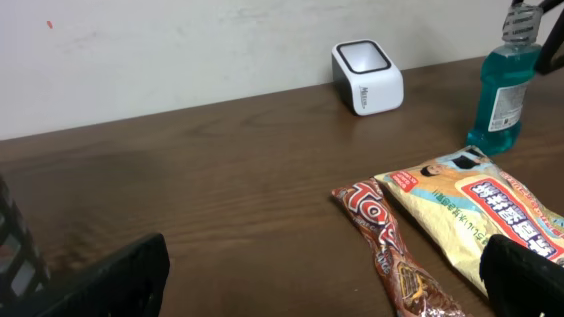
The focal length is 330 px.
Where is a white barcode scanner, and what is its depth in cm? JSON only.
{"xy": [367, 76], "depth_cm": 49.6}
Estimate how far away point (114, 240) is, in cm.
32.6
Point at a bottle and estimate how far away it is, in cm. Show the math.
Pixel: (510, 62)
Edge pixels: (481, 72), (527, 84)
Span in pixels = √((527 − 481)² + (84 − 72)²) = 48 px
True span ≈ 5.0 cm
Distance from the camera = focal length × true span / span in pixels = 330 × 5.0 / 48 = 34.4 cm
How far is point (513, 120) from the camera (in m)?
0.391
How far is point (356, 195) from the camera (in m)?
0.319
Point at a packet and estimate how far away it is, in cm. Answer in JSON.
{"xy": [470, 203], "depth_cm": 28.2}
